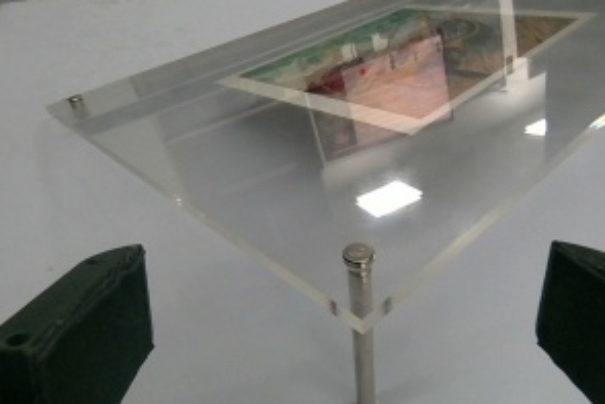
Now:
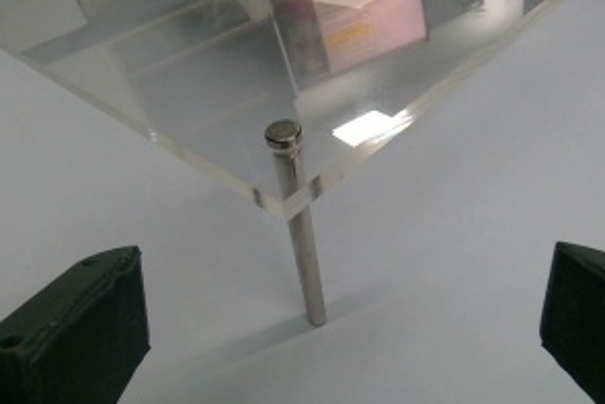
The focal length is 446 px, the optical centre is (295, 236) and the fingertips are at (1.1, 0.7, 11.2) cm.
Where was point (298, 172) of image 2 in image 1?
[368, 286]
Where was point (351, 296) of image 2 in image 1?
[400, 387]
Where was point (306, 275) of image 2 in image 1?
[362, 371]
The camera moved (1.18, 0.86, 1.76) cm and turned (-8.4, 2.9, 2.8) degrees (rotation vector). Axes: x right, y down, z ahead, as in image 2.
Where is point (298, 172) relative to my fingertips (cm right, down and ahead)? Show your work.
Same point in image 1: (368, 286)
Lens distortion: small
With the camera's turn undone = (368, 286) rotated by (8.4, -2.9, -2.8) degrees = (345, 217)
Parallax in x = 345 − 298 = 47 px
Pixels from centre = 345 − 295 = 50 px
Depth = (focal length × move right − pixels from centre × move ahead) ÷ parallax = (446 × 1.18 − 50 × 1.76) ÷ 47 = (526.28 − 88) ÷ 47 = 438.28 ÷ 47 = 9.3 cm
Right of the camera = (x − centre x) × depth ÷ focal length = (298 − 295) × 9.3 ÷ 446 = 0.1 cm
Down from the camera = (y − centre y) × depth ÷ focal length = (172 − 236) × 9.3 ÷ 446 = -1.3 cm
Offset = (right, down, depth) − fingertips = (0.1, -1.3, 9.3) − (1.1, 0.7, 11.2) = (-1.0, -2.0, -1.9) cm
Between the fingers? no
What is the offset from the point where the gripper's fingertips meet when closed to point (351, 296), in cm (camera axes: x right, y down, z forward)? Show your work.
Same point in image 1: (400, 387)
Lens distortion: small
With the camera's turn undone = (400, 387) rotated by (8.4, -2.9, -2.8) degrees = (378, 311)
Parallax in x = 378 − 351 = 27 px
Pixels from centre = 378 − 295 = 83 px
Depth = (focal length × move right − pixels from centre × move ahead) ÷ parallax = (446 × 1.18 − 83 × 1.76) ÷ 27 = (526.28 − 146.08) ÷ 27 = 380.2 ÷ 27 = 14.1 cm
Right of the camera = (x − centre x) × depth ÷ focal length = (351 − 295) × 14.1 ÷ 446 = 1.8 cm
Down from the camera = (y − centre y) × depth ÷ focal length = (296 − 236) × 14.1 ÷ 446 = 1.9 cm
Offset = (right, down, depth) − fingertips = (1.8, 1.9, 14.1) − (1.1, 0.7, 11.2) = (0.7, 1.2, 2.9) cm
Between the fingers? no
